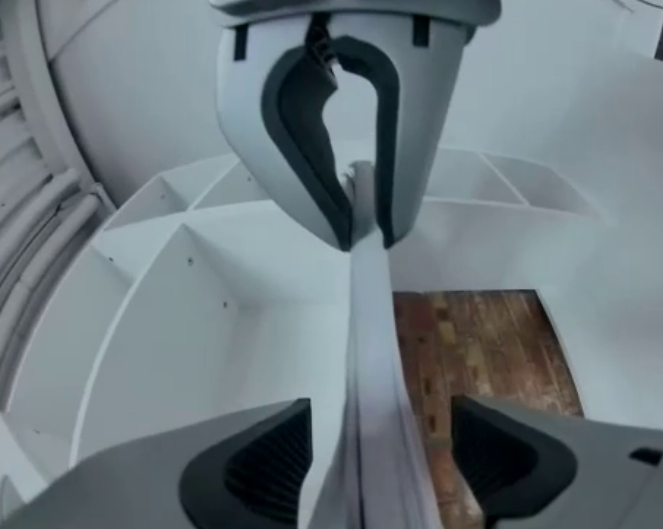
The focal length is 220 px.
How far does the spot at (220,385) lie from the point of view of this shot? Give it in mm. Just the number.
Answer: 381
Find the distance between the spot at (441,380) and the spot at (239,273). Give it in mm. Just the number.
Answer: 467
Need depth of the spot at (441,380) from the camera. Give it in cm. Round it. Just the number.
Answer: 38
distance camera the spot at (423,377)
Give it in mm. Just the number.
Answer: 396
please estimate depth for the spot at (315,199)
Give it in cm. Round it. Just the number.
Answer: 11
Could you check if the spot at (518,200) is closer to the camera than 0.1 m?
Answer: no
